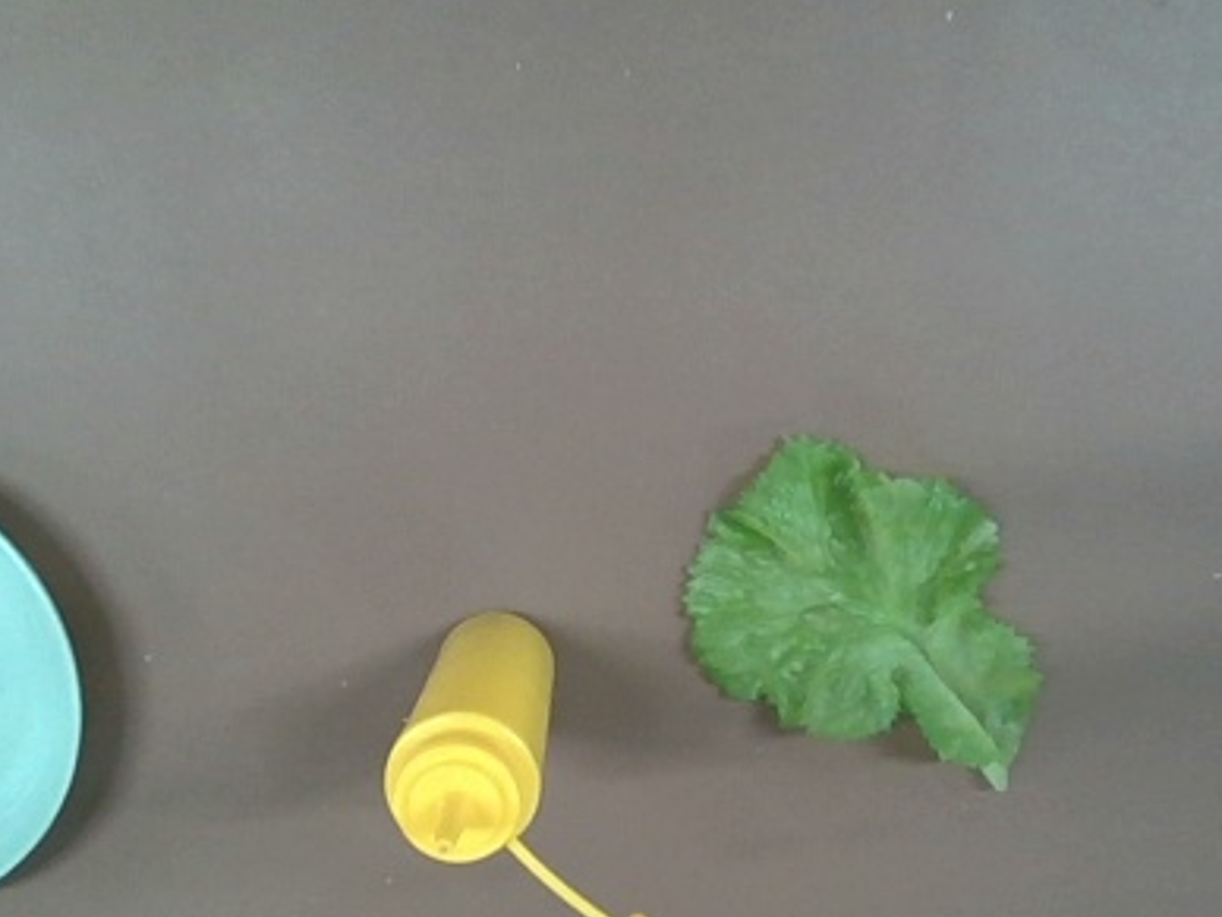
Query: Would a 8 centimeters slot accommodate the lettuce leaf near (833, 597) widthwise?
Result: nope
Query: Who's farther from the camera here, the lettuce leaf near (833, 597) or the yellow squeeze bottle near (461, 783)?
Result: the lettuce leaf
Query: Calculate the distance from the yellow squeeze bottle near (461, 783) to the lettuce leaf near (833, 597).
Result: 19.7 centimeters
